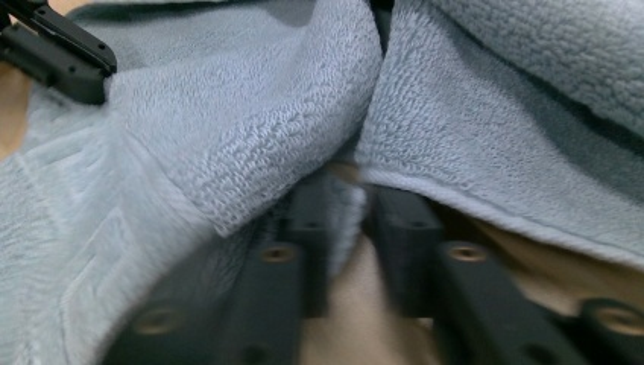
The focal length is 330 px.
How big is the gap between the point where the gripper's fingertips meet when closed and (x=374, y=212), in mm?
23

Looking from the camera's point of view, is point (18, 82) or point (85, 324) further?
point (18, 82)

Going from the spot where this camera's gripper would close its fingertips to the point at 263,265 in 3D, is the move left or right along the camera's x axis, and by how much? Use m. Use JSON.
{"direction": "left", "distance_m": 0.020}

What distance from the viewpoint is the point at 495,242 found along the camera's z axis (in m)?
0.09

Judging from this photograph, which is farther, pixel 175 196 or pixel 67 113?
pixel 67 113

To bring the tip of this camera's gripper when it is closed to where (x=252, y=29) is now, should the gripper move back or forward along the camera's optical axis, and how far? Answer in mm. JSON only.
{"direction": "forward", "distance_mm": 59}

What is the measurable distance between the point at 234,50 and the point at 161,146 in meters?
0.07

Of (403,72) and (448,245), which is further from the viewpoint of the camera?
(403,72)

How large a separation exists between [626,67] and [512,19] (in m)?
0.03

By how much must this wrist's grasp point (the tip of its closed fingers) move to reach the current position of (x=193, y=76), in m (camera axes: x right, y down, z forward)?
(-0.061, -0.052, 0.022)

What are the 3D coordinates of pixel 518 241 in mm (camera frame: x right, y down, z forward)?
(53, 15, 88)

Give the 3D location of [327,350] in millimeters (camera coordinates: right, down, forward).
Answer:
(2, 45, 88)

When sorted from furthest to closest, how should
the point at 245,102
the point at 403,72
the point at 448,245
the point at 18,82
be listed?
the point at 18,82 → the point at 245,102 → the point at 403,72 → the point at 448,245

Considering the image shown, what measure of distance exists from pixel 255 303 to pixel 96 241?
0.07m

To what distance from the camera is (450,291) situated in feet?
0.21

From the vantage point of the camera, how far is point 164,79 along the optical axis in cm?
13.5

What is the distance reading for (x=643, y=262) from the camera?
0.264 ft

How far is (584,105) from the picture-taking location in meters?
0.09

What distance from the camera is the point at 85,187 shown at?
0.12 metres

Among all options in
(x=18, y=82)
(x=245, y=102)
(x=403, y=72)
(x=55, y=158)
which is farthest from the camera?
(x=18, y=82)

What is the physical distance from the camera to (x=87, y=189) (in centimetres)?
12.2

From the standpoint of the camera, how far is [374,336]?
0.09 metres

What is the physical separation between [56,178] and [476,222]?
158 mm

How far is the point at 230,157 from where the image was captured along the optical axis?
0.281 ft

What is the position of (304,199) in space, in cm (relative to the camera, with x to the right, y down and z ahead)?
(-0.4, 0.4, 8.6)

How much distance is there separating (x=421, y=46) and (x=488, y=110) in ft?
0.09

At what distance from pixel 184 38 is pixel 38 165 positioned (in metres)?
0.09
